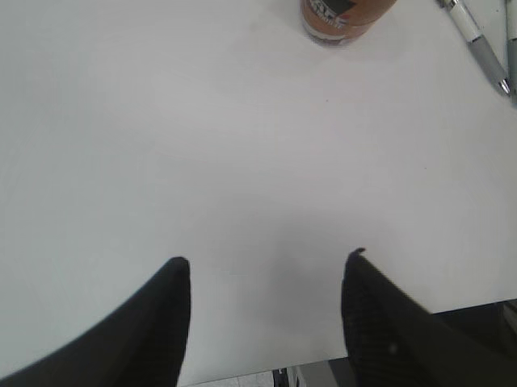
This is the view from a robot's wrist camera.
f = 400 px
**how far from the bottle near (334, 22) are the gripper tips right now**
About 207 millimetres.

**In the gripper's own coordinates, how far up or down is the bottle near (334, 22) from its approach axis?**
Up 76 millimetres.

